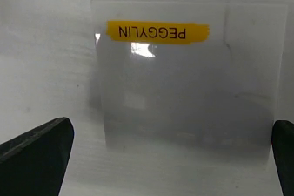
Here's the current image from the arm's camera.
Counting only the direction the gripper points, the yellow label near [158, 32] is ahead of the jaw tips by 2.4 cm.
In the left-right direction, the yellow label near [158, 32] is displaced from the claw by 0.5 cm left.
